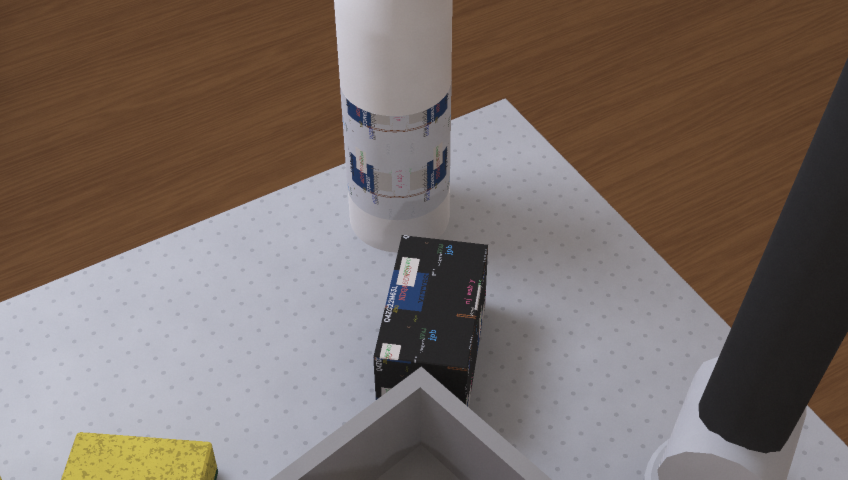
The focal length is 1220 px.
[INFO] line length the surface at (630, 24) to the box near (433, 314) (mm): 1530
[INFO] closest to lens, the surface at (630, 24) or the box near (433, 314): box near (433, 314)
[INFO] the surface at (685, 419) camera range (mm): 794
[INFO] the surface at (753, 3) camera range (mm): 2354
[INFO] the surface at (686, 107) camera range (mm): 2148
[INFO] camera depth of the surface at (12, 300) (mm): 1012
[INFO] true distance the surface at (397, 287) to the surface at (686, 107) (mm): 1344
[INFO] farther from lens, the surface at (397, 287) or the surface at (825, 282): surface at (397, 287)
